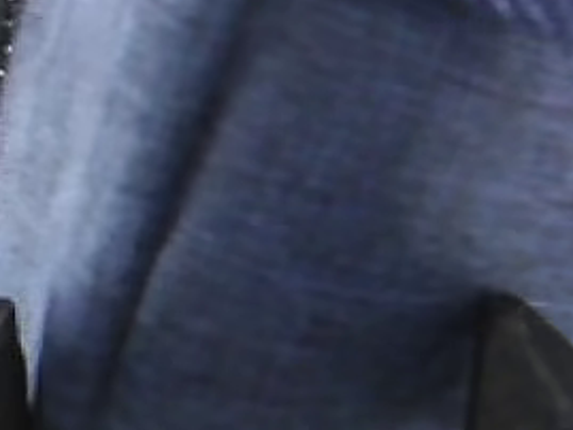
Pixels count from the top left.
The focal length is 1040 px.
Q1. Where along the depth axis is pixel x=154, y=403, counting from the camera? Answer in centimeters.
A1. approx. 11.1 centimeters

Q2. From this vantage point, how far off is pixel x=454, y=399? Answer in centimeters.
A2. approx. 12.6 centimeters

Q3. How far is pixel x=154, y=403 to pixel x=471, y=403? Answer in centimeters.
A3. approx. 3.4 centimeters

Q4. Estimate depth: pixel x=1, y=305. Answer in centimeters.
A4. approx. 11.3 centimeters

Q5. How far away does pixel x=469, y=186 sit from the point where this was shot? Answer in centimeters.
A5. approx. 10.8 centimeters

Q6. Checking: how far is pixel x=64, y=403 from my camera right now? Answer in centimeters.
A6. approx. 11.2 centimeters

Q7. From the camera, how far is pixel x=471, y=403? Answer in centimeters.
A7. approx. 11.5 centimeters

